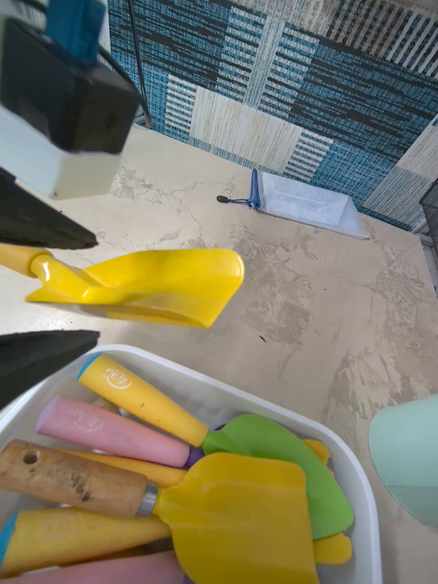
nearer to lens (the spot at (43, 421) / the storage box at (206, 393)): The spot at (43, 421)
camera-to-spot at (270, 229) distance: 0.466 metres
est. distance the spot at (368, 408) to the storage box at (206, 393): 0.198 metres
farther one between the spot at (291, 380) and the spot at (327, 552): The spot at (291, 380)
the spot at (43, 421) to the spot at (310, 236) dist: 0.463 metres
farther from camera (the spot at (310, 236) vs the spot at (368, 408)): The spot at (310, 236)
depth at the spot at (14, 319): 0.268 metres
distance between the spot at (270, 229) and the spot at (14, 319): 0.388 metres
